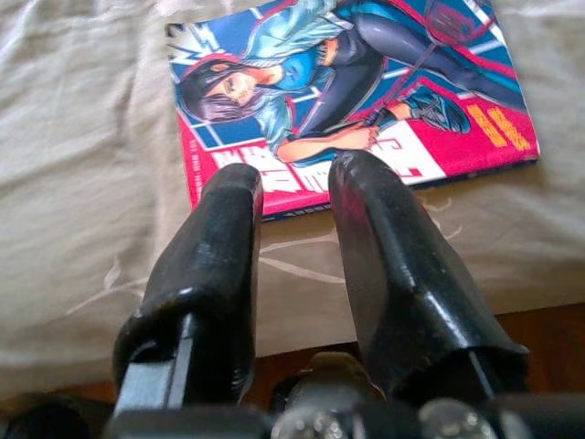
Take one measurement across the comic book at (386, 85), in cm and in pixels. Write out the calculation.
True span: about 21.1 cm
Edge pixels: (180, 131), (510, 58)
Span in the image = sqrt((510 - 180)^2 + (131 - 58)^2) = 338 px
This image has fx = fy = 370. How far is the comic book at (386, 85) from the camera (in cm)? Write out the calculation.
Distance from the camera = focal length * true span / span in the image = 370 * 21.1 / 338 = 23.1 cm
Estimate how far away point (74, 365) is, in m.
0.258
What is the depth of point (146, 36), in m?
0.267
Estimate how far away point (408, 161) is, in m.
0.215
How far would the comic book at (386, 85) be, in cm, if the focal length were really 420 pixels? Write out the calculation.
Distance from the camera = focal length * true span / span in the image = 420 * 21.1 / 338 = 26.2 cm
